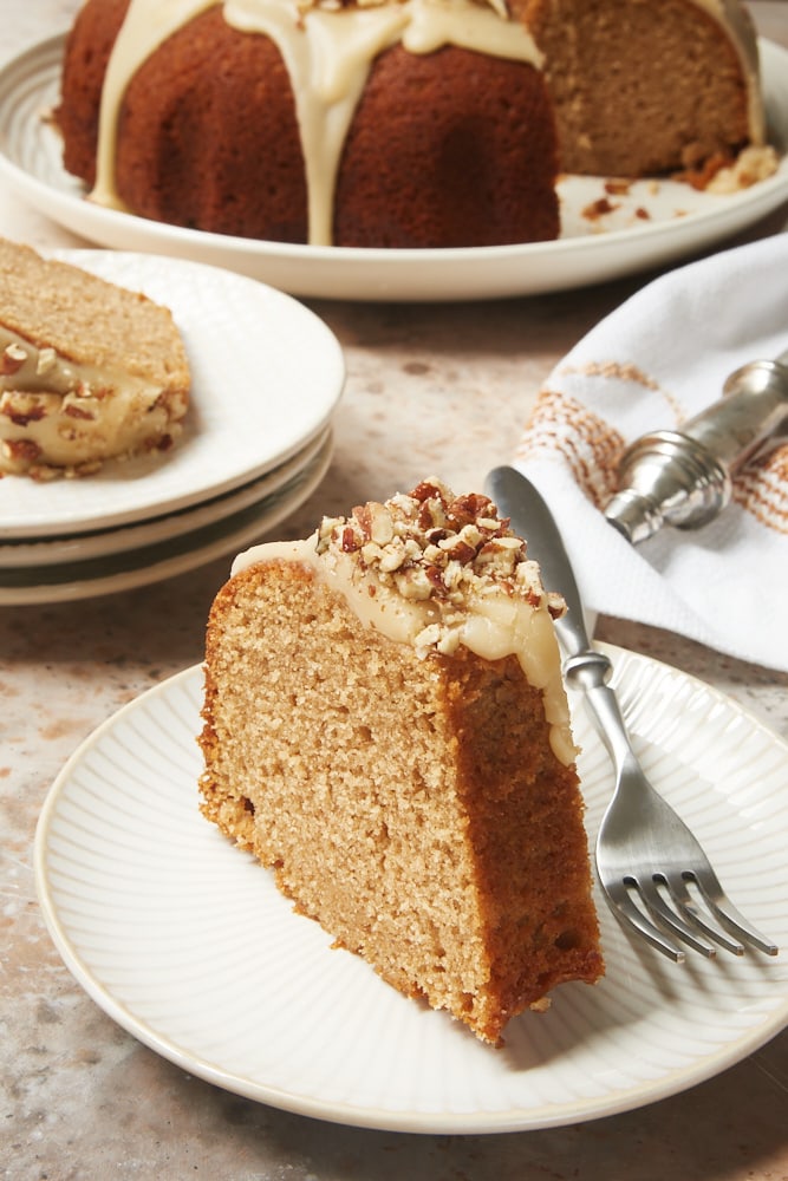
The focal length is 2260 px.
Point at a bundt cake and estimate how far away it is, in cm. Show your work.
Pixel: (408, 749)
Endpoints: (323, 522), (497, 1042)
Apparent size = √((497 - 323)² + (1042 - 522)²) = 548 px
Physical size ≈ 13.4 cm
Depth = focal length · physical size / apparent size = 2260 · 13.4 / 548 = 55.3 cm
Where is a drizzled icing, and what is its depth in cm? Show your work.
Pixel: (441, 585)
Endpoints: (325, 521), (559, 658)
Apparent size = √((559 - 325)² + (658 - 521)²) = 271 px
Physical size ≈ 6.5 cm
Depth = focal length · physical size / apparent size = 2260 · 6.5 / 271 = 54.2 cm
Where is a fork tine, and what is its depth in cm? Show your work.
Pixel: (729, 911)
Endpoints: (692, 870), (770, 954)
Apparent size = √((770 - 692)² + (954 - 870)²) = 115 px
Physical size ≈ 2.9 cm
Depth = focal length · physical size / apparent size = 2260 · 2.9 / 115 = 57.0 cm
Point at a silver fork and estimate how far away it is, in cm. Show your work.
Pixel: (637, 808)
Endpoints: (506, 468), (711, 957)
Apparent size = √((711 - 506)² + (957 - 468)²) = 530 px
Physical size ≈ 13.8 cm
Depth = focal length · physical size / apparent size = 2260 · 13.8 / 530 = 58.8 cm
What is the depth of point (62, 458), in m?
0.752
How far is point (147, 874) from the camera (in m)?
0.587
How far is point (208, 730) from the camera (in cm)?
61.5
